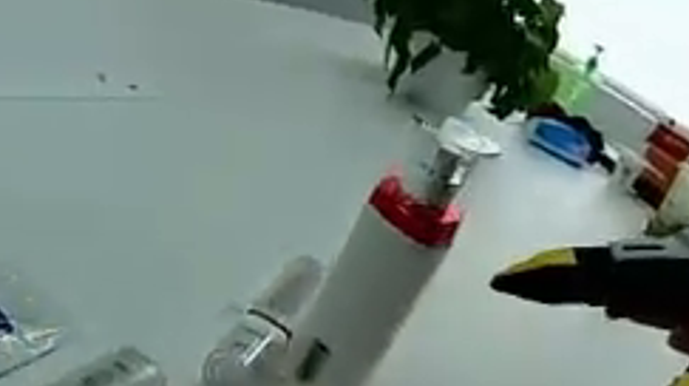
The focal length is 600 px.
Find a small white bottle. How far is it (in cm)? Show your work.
Position in the image: (398, 245)
Edge pixels: (347, 244), (424, 286)
Size in the image = √((424 − 347)² + (286 − 244)²) = 88 px
True size ≈ 4.1 cm
Depth = focal length × true size ÷ size in the image = 600 × 4.1 ÷ 88 = 28.0 cm
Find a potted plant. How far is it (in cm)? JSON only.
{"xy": [469, 32], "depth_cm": 90.9}
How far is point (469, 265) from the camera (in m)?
0.553
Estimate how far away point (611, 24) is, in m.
2.177
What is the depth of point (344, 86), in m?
0.945
